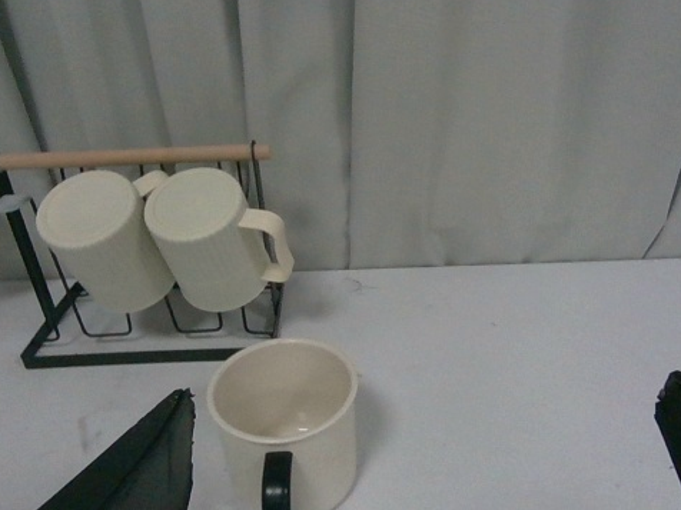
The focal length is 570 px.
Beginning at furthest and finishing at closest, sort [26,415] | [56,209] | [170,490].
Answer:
[26,415] → [56,209] → [170,490]

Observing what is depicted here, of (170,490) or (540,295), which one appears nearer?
(170,490)

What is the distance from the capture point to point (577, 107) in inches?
20.52

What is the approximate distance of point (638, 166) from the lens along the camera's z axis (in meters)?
0.553

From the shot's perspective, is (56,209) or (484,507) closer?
(484,507)

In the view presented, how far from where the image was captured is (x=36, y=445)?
43.6 cm

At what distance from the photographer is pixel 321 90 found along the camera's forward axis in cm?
51.2

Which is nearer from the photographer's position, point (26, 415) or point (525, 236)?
point (26, 415)

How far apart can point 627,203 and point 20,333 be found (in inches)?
24.65

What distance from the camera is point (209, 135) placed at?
531mm

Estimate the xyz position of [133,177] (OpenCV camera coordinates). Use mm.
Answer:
(-186, -69, 519)

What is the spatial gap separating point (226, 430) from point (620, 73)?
1.464ft

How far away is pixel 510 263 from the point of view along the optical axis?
2.104ft

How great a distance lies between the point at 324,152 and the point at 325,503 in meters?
0.317

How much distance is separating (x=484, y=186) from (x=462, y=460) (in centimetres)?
28.1

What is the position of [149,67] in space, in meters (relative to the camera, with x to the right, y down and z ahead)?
(-0.166, -0.163, 0.502)

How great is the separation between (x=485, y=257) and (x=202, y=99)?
1.124ft

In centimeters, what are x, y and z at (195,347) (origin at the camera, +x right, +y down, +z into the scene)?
(-13.3, 8.5, 52.4)

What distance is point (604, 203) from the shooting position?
1.917 feet

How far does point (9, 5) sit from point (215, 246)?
11.43 inches

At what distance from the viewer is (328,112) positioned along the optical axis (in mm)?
524

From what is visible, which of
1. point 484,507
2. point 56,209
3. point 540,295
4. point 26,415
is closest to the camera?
point 484,507

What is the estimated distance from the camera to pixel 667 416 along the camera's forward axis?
3.73 inches
